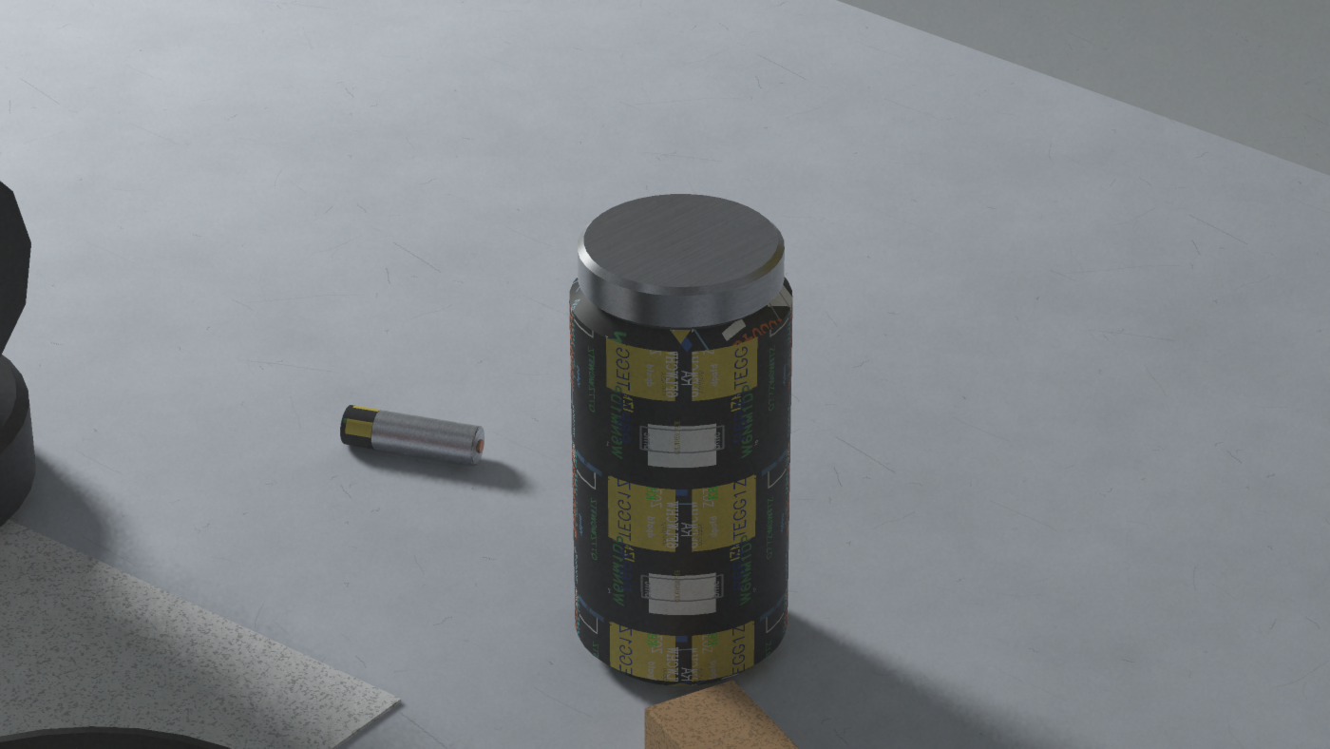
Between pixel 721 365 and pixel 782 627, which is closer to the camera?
pixel 721 365

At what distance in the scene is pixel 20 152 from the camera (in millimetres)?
1552

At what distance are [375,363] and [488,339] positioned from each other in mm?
45

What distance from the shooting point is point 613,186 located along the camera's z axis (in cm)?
152.5

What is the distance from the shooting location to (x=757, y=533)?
1201 millimetres

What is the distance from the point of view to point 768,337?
3.830 ft

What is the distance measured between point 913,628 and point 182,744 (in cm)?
26.8

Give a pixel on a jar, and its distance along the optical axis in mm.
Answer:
[680,438], 1171 mm

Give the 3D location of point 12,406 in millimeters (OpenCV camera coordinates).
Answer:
(-225, 11, 1308)

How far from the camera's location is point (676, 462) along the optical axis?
46.29 inches

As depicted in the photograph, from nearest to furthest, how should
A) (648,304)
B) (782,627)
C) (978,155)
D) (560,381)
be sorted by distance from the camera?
(648,304), (782,627), (560,381), (978,155)

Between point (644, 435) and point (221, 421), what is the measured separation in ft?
0.817

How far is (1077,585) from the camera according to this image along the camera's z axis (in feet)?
4.185

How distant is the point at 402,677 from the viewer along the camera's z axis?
1.231m

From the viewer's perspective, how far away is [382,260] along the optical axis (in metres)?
1.472

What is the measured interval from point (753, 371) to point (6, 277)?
0.270 m

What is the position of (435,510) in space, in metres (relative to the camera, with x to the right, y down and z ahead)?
(-0.080, 0.047, 1.317)
